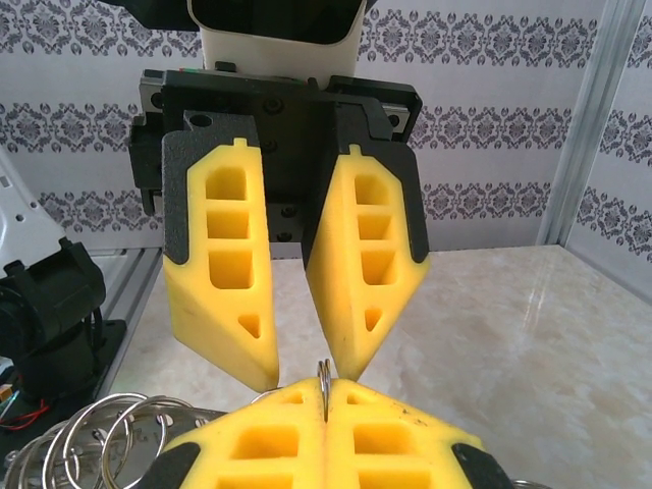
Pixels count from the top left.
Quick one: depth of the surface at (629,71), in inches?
~24.9 inches

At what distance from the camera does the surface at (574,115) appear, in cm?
~69.7 centimetres

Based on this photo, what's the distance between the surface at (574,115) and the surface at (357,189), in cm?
~74.9 centimetres

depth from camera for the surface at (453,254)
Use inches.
~27.5 inches

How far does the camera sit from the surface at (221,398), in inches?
~15.6 inches

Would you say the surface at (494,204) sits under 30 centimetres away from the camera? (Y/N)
N

